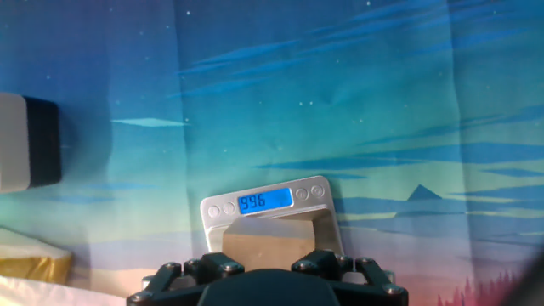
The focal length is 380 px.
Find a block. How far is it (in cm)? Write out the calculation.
Position in the image: (29, 114)
Edges: (30, 98), (30, 187)
Size in pixels = 187 − 98 = 89 px
Real size ≈ 6.9 cm
Distance from the camera = focal length × real size / size in pixels = 380 × 6.9 / 89 = 29.5 cm
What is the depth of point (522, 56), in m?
0.298
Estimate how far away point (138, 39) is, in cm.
32.3
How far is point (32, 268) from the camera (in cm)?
30.8
